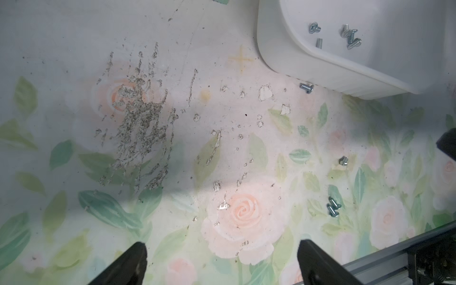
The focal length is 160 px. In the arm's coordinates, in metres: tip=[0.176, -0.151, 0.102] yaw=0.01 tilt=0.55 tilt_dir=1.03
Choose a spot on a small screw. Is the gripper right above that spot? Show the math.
Small screw: at (309, 88)
Going straight down, the gripper lands at: (199, 196)
Gap right in the image ≈ 0.151 m
Gap up in the image ≈ 0.128 m
Image right, in the arm's axes = (cos(yaw), sin(yaw)) = (cos(0.01), sin(0.01)) = (1.000, 0.010)
Image up, in the arm's axes = (-sin(yaw), cos(yaw)) = (-0.010, 1.000)
Move = gap right · image right + gap up · image up = 0.151 · (1.000, 0.010) + 0.128 · (-0.010, 1.000) = (0.150, 0.130) m
Target = tip + move = (0.176, -0.151) + (0.150, 0.130) = (0.326, -0.021) m
Distance to move = √(0.150² + 0.130²) = 0.198 m
Lined up (within 0.02 m)? 0.198 ≥ 0.02, so no
